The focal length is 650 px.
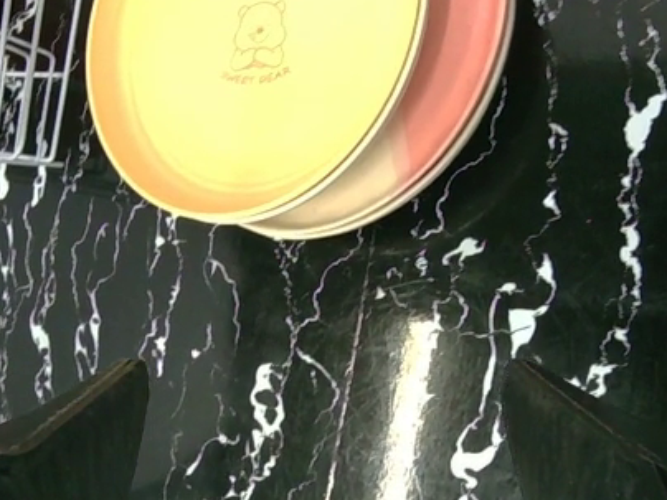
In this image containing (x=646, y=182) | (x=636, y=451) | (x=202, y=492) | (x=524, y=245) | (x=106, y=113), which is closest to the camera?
(x=636, y=451)

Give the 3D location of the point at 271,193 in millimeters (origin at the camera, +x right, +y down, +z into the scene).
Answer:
(-30, -27, 319)

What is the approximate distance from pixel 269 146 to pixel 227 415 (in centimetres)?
17.3

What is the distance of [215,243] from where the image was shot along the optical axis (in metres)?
0.419

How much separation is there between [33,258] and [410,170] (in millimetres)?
343

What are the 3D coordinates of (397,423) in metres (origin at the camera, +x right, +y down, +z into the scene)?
(0.034, 0.094, 0.346)

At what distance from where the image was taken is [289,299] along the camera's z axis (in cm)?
38.7

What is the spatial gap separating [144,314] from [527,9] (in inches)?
11.94

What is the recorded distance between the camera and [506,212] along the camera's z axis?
1.079ft

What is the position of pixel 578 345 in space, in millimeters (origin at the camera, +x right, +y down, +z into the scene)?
(117, 46, 305)

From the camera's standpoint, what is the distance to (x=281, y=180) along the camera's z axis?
0.328 metres

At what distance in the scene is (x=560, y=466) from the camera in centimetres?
10.9

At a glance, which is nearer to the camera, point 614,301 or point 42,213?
point 614,301

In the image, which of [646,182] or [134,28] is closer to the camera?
[646,182]

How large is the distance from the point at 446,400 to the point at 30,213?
365mm

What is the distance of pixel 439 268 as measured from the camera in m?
0.343

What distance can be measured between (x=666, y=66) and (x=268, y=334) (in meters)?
0.252

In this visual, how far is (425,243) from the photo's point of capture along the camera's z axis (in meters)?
0.348

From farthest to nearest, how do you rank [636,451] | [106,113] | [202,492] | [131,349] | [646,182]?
[131,349] → [202,492] → [106,113] → [646,182] → [636,451]

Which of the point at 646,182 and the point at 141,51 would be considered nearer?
the point at 646,182

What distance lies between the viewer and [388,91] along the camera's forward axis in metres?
0.282

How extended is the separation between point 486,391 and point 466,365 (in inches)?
0.65

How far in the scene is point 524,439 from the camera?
0.426ft
